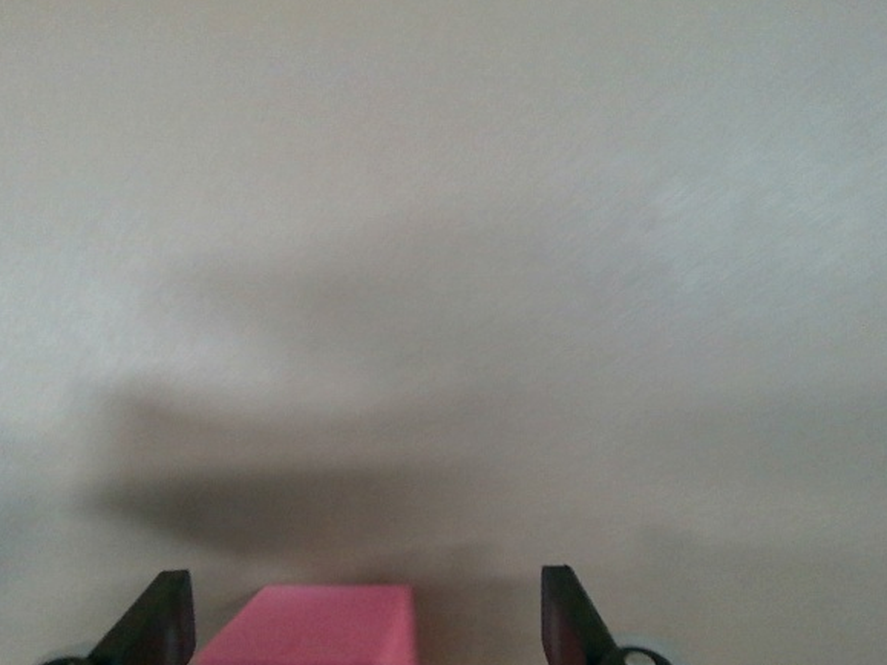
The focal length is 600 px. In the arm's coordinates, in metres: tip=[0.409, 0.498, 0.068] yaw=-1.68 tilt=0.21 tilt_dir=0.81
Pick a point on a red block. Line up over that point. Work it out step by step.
Red block: at (310, 653)
Where the gripper would land: (411, 511)
Error right in the image ≈ -0.017 m
Error up in the image ≈ -0.022 m
Image right, in the arm's axes = (cos(yaw), sin(yaw)) = (cos(-1.68), sin(-1.68)) = (-0.109, -0.994)
Image up, in the arm's axes = (-sin(yaw), cos(yaw)) = (0.994, -0.109)
Move = error right · image right + error up · image up = -0.017 · (-0.109, -0.994) + (-0.022) · (0.994, -0.109) = (-0.020, 0.019) m
Target = tip + move = (0.409, 0.498) + (-0.020, 0.019) = (0.389, 0.517) m
Distance to move = √((-0.020)² + 0.019²) = 0.028 m
Lined up before moving (within 0.02 m)? 0.028 ≥ 0.02, so no
